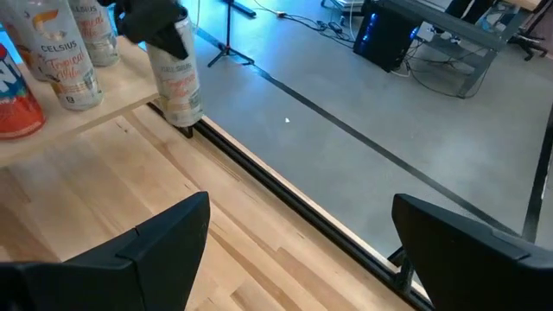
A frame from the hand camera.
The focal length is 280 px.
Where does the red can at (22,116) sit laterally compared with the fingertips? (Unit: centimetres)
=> 32.9cm left.
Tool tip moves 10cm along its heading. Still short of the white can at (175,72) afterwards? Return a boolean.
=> True
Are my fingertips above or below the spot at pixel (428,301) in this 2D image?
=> Above.
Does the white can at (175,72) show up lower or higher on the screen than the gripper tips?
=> Higher.
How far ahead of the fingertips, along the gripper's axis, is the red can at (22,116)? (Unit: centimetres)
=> ~23.7cm.
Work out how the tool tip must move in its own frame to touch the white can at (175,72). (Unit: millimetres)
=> 146mm left, 30mm up, 273mm forward.
